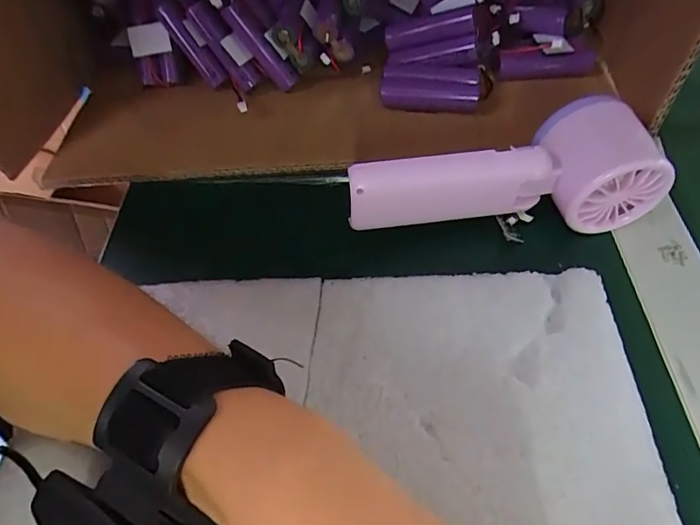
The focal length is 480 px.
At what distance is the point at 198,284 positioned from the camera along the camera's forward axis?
0.262 metres

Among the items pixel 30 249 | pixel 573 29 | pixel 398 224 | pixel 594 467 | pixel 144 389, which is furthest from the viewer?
pixel 573 29

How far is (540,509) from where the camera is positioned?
18.6cm

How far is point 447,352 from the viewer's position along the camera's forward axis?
226mm

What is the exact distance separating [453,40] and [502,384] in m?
0.241

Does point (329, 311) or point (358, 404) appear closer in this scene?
point (358, 404)

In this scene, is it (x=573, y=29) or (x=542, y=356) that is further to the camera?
(x=573, y=29)

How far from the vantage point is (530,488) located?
0.191 meters

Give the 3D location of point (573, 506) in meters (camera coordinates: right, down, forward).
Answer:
(0.086, 0.094, 0.186)

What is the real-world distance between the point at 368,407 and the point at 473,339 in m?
0.059

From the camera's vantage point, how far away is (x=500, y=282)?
0.813 ft

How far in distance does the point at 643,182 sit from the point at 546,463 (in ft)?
0.485

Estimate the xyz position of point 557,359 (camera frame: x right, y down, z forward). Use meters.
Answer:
(0.095, 0.044, 0.219)

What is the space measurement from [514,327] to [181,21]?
30.4 cm

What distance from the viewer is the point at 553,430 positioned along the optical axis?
203mm

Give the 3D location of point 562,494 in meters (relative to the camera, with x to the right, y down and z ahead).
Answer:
(0.083, 0.091, 0.189)

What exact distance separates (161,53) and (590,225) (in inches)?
12.57

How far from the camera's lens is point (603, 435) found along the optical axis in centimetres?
20.0

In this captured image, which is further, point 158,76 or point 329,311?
point 158,76

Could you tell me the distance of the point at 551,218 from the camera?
0.276m

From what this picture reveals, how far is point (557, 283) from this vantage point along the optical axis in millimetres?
245

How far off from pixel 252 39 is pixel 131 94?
4.73 inches

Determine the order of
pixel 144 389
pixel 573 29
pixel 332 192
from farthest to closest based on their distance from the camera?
pixel 573 29 > pixel 332 192 > pixel 144 389
